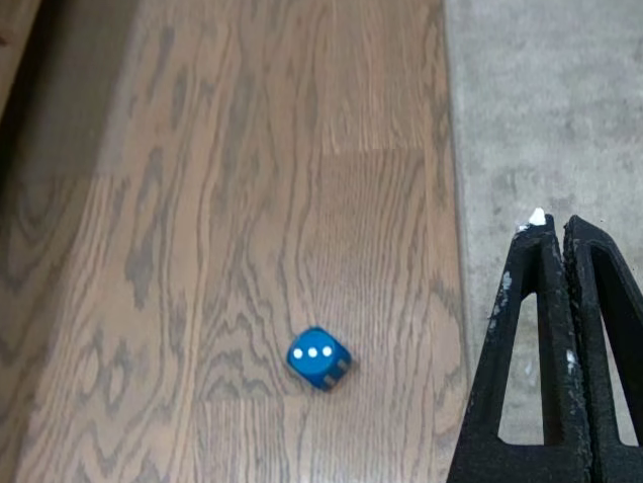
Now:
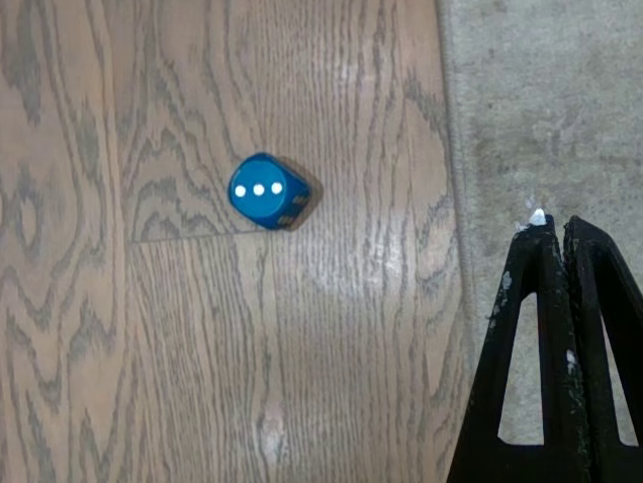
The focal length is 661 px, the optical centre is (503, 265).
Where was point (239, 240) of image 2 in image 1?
[287, 400]
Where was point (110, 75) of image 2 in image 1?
[205, 274]
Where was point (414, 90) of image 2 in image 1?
[437, 286]
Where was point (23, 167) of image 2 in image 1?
[122, 341]
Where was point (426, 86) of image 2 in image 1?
[446, 283]
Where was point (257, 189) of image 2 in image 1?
[311, 352]
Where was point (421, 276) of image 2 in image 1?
[436, 431]
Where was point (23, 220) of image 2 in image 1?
[112, 383]
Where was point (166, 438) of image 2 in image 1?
out of view
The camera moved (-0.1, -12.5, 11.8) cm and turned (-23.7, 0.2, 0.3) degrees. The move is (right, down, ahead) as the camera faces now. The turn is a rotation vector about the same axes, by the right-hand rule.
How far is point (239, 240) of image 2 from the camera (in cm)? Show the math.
Match in image 1: (287, 400)
Lens distortion: small
Corrected for the turn = (287, 400) rotated by (23.7, -0.2, -0.3) degrees = (284, 124)
Shift in y = 124 - 240 = -116 px
Pixels from centre = 124 - 265 = -141 px
Depth = (focal length * move down - pixels from centre * move ahead) / shift = (661 * (-12.5) - (-141) * 11.8) / (-116) = (-8262.5 - (-1663.8)) / (-116) = -6598.7 / (-116) = 56.9 cm
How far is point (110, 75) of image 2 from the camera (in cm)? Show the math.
Match in image 1: (205, 274)
Lens distortion: small
Corrected for the turn = (205, 274) rotated by (23.7, -0.2, -0.3) degrees = (176, -13)
Shift in y = -13 - 75 = -88 px
Pixels from centre = -13 - 265 = -278 px
Depth = (focal length * move down - pixels from centre * move ahead) / shift = (661 * (-12.5) - (-278) * 11.8) / (-88) = (-8262.5 - (-3280.4)) / (-88) = -4982.1 / (-88) = 56.6 cm
